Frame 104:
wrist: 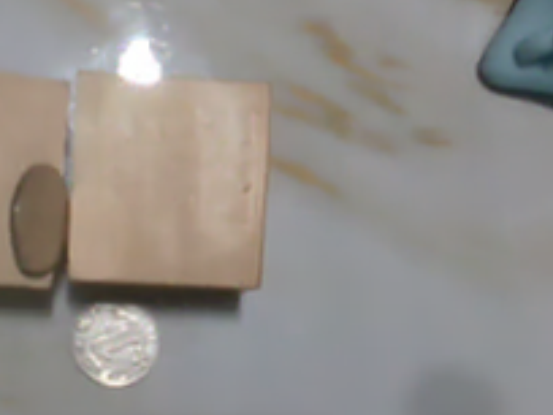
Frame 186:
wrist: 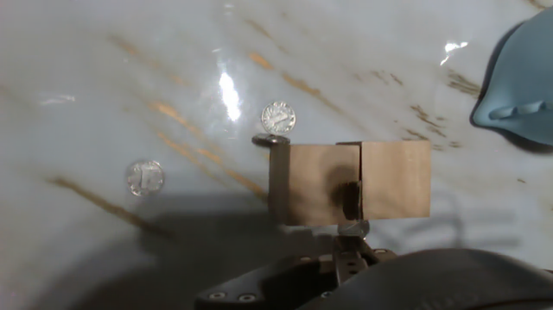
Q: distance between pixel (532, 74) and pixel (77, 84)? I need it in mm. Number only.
309
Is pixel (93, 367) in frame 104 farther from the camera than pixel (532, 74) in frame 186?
Yes.
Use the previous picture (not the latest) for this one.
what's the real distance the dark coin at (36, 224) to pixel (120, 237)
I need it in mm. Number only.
21
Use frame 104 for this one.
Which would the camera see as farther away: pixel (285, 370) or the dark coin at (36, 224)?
pixel (285, 370)
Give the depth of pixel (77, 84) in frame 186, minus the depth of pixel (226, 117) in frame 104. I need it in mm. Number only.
-44
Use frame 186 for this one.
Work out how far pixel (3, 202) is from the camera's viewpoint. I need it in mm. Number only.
246
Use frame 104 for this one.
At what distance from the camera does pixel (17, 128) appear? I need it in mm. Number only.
290
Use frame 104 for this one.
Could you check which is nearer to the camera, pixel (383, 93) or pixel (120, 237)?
pixel (120, 237)
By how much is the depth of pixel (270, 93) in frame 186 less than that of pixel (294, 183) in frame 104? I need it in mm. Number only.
68
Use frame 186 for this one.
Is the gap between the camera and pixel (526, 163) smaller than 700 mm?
Yes.
